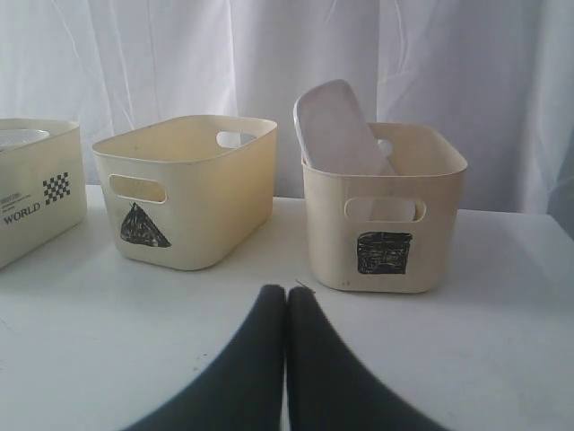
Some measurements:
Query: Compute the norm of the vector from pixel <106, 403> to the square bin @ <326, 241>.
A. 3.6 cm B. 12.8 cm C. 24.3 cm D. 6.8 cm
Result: C
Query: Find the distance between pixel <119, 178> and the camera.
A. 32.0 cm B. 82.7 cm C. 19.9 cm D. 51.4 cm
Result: D
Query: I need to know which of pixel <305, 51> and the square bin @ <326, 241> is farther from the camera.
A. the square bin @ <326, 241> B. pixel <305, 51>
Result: B
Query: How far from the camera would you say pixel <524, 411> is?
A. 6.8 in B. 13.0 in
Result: B
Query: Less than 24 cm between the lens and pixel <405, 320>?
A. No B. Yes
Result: A
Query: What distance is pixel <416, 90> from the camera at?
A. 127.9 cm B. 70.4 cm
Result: B
